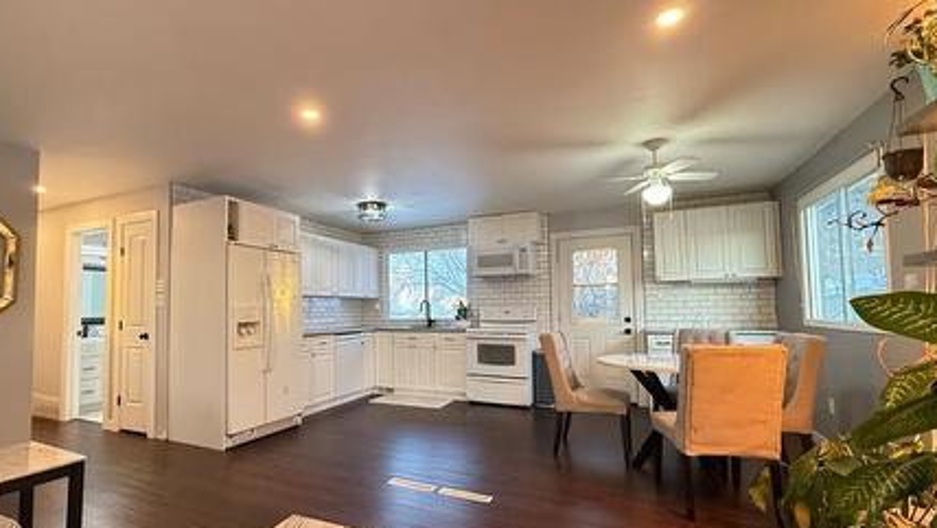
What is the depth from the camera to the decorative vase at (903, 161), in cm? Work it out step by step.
Edges: (882, 163), (924, 163)
Physical size parallel to the image plane ≈ 15.3 cm
Apparent size = 924 − 882 = 42 px
Focal length ≈ 460 px
Depth = focal length × physical size / apparent size = 460 × 15.3 / 42 = 167.6 cm
